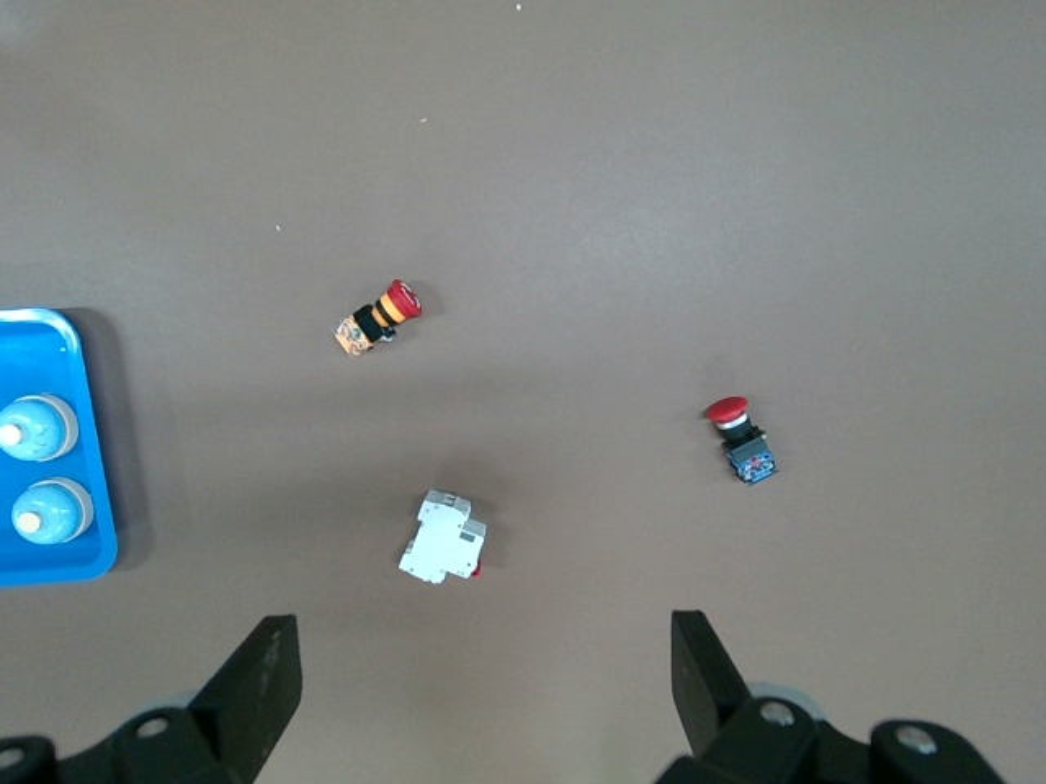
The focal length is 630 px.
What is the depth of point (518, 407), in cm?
60.7
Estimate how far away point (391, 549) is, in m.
0.632
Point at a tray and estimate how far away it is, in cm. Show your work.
Position in the image: (67, 564)
Edges: (59, 312), (59, 582)
Size in the image = 582 - 312 = 270 px
Actual size ~ 26.2 cm
Depth = focal length * actual size / size in the image = 630 * 26.2 / 270 = 61.1 cm
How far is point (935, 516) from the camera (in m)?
0.615
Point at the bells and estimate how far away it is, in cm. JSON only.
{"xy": [33, 435], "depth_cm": 57.8}
